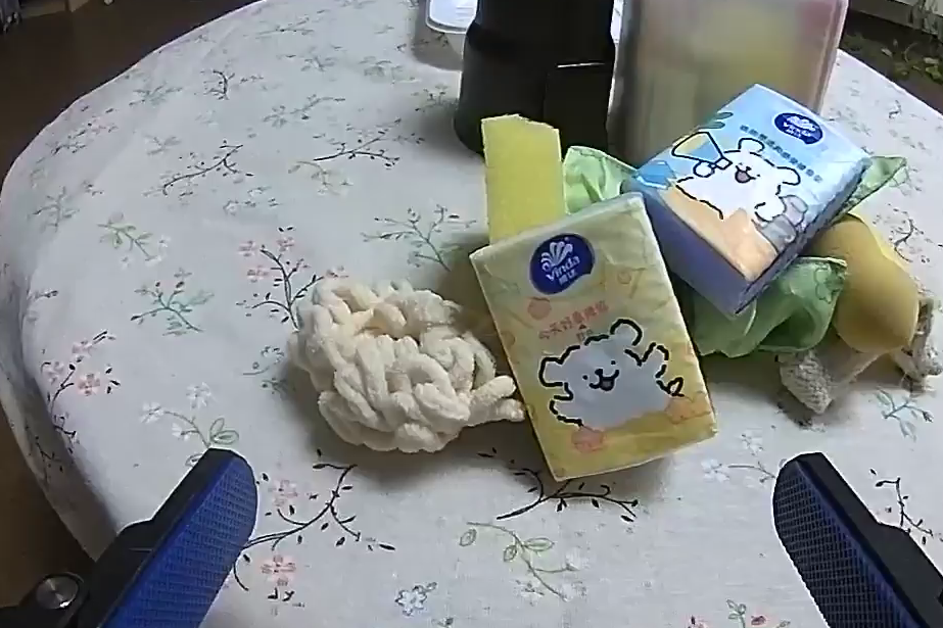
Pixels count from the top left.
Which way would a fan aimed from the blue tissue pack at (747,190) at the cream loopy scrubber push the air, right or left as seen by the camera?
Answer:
Left.
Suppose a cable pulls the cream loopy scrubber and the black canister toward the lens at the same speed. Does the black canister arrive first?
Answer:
No.
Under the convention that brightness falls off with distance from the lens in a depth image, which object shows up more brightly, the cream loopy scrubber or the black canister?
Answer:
The cream loopy scrubber.
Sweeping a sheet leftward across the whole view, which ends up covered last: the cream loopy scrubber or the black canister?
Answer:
The cream loopy scrubber.
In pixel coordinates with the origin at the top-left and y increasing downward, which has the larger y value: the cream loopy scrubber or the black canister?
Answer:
The cream loopy scrubber.
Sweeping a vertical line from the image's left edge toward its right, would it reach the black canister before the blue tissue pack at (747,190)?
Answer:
Yes.
